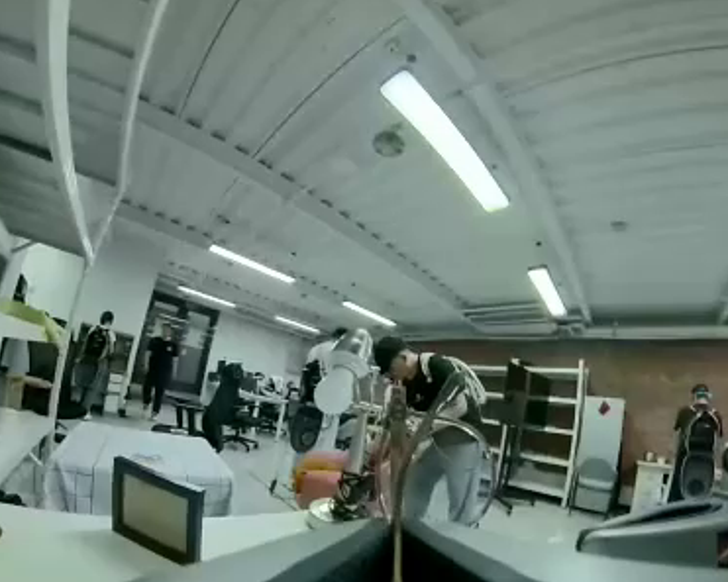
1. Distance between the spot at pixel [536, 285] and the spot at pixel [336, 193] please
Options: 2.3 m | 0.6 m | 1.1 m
2.3 m
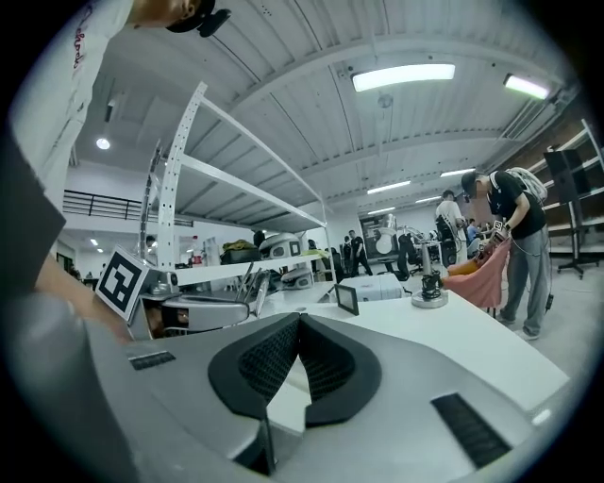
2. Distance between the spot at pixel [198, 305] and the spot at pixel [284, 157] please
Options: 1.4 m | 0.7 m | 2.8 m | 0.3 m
2.8 m
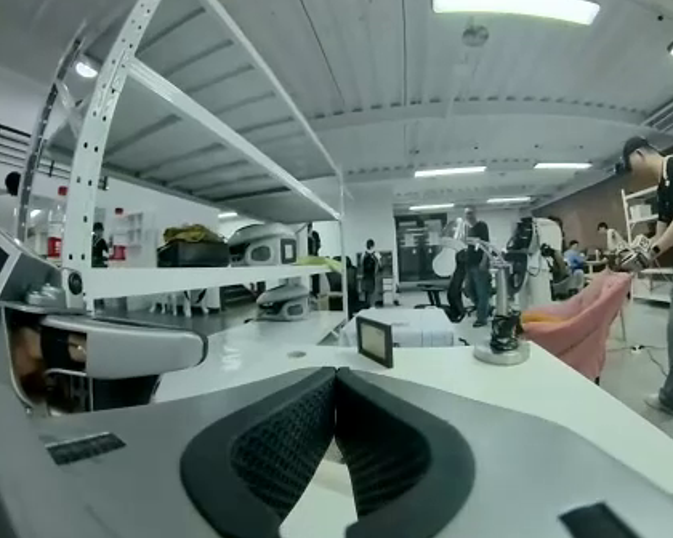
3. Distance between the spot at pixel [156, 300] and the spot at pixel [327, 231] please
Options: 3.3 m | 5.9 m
3.3 m
